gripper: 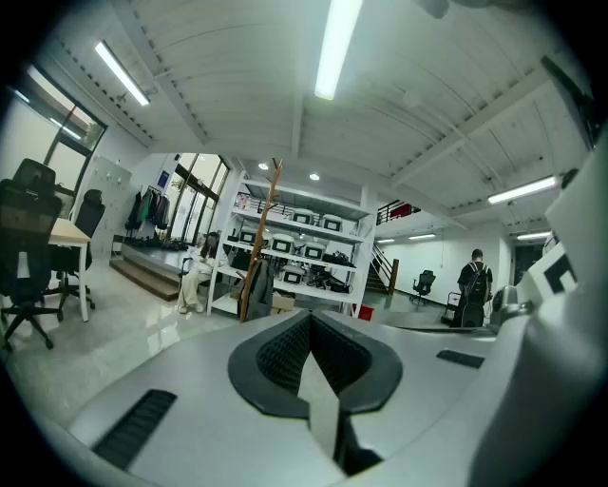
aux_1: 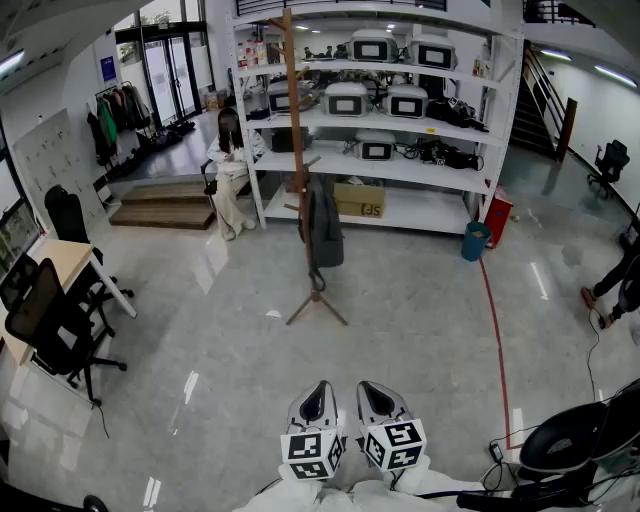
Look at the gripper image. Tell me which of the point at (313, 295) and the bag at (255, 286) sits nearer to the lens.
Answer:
bag at (255, 286)
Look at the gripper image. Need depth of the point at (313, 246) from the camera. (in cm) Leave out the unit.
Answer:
189
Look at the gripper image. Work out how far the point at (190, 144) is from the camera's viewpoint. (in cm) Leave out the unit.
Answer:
208
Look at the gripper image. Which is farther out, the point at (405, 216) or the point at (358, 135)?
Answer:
point at (405, 216)
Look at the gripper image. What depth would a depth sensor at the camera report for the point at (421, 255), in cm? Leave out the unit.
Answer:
440
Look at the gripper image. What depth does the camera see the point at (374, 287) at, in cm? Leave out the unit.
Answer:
437
